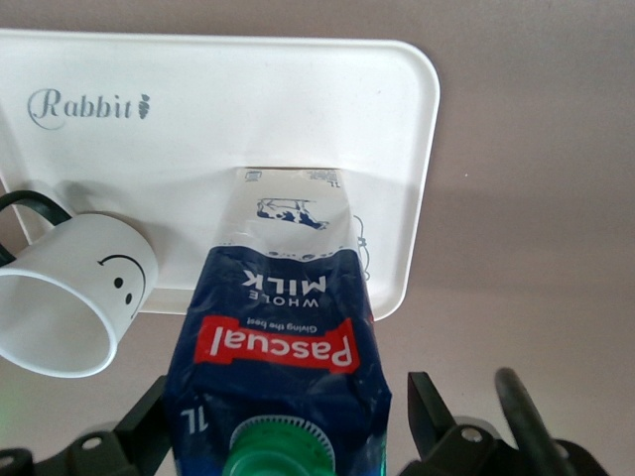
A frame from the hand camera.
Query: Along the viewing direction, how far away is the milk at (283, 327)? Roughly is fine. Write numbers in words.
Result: One hundred thirty-nine millimetres.
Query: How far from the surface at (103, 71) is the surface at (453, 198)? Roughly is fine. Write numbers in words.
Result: Two hundred fifty-seven millimetres.
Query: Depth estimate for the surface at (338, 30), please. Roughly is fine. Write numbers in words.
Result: Two hundred thirty-three millimetres.
